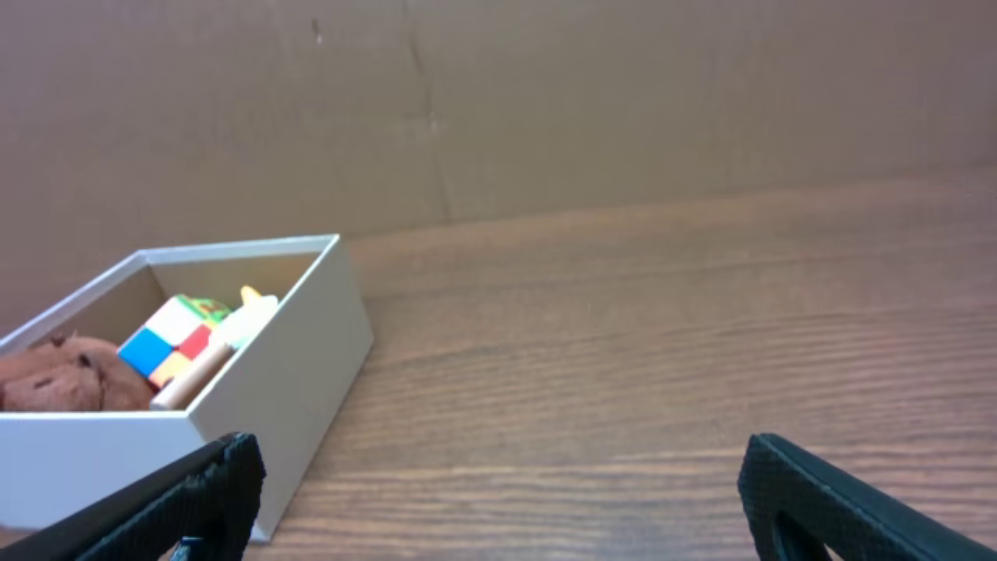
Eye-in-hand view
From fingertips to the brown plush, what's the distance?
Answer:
31.9 cm
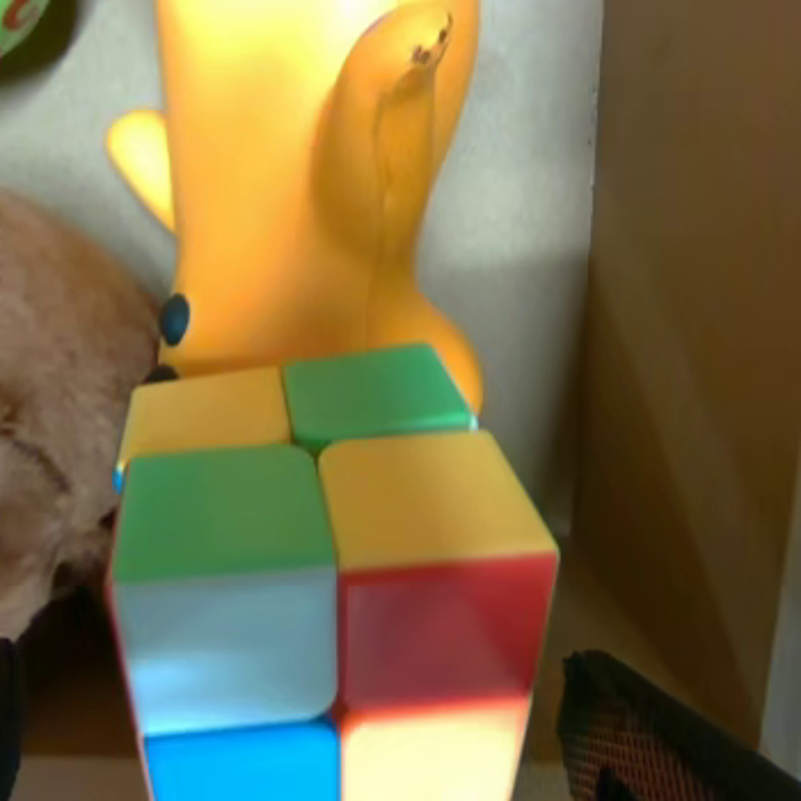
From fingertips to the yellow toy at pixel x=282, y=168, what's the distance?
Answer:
7.8 cm
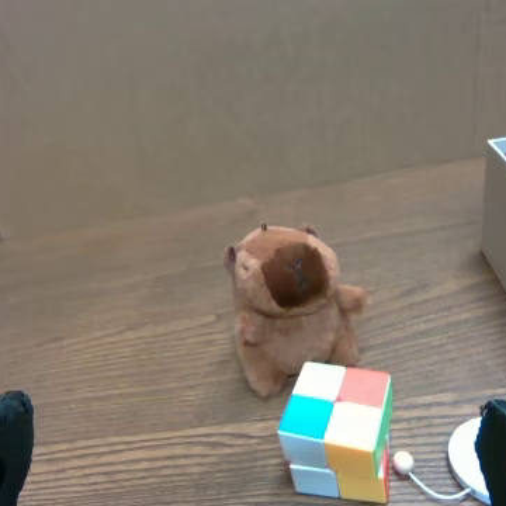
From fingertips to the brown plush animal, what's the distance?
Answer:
18.4 cm
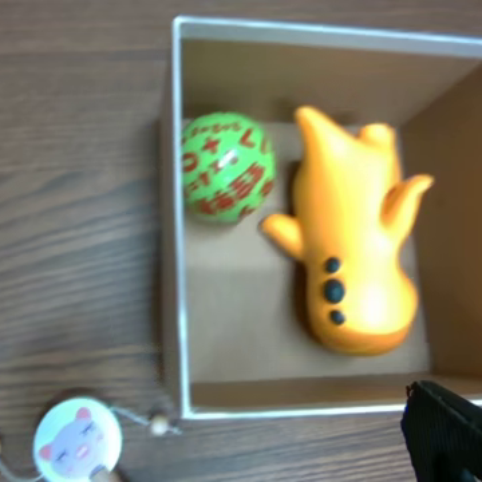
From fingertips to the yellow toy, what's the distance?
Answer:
17.9 cm
